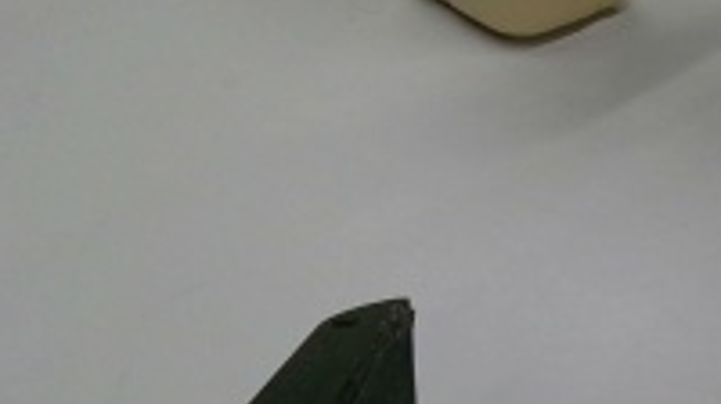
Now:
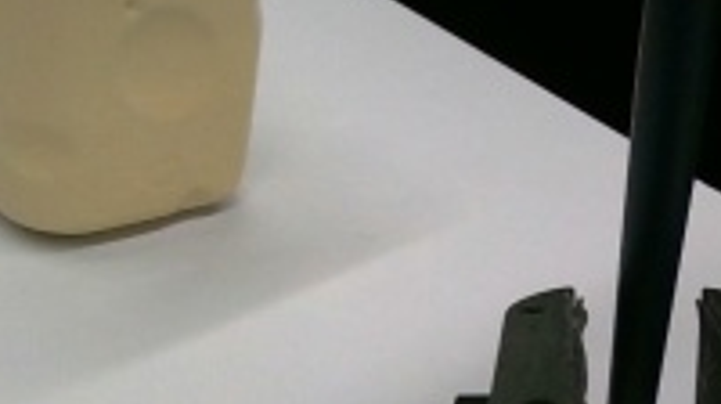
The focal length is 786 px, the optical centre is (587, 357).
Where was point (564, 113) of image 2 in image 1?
out of view
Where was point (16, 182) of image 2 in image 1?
out of view
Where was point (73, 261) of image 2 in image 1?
[535, 55]
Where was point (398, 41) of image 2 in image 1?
out of view
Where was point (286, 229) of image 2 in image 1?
[671, 21]
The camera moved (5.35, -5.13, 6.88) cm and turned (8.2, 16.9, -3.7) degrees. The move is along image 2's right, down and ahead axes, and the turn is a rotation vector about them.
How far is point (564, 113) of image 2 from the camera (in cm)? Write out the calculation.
In image 1: out of view, so can't triangulate
Estimated depth ≈ 48.6 cm
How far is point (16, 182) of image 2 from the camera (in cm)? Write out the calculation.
In image 1: out of view, so can't triangulate
Estimated depth ≈ 23.0 cm
